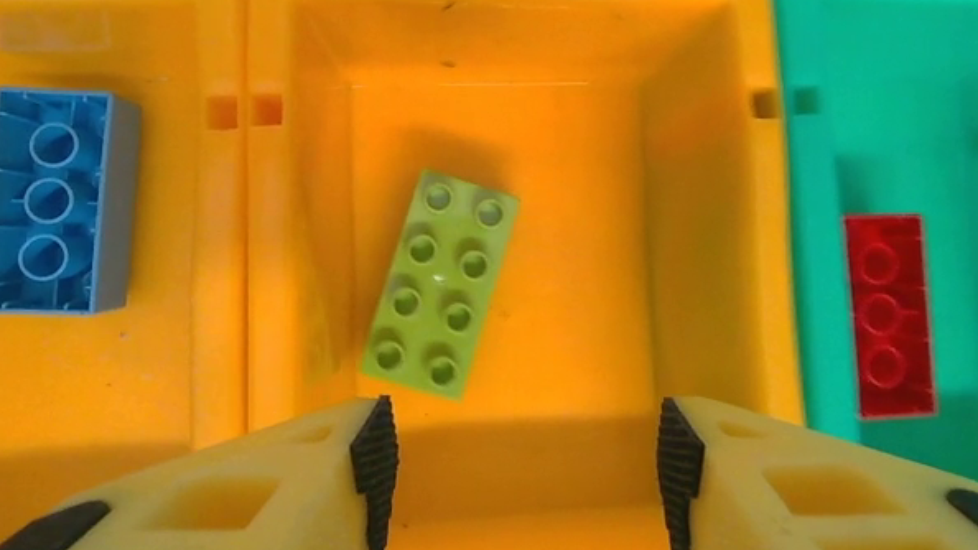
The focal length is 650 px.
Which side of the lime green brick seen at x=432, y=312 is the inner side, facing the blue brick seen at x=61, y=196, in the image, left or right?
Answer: left
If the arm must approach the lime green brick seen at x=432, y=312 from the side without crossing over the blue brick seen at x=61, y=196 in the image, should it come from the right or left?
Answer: right
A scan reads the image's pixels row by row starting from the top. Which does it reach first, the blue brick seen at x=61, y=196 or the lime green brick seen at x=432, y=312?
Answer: the blue brick
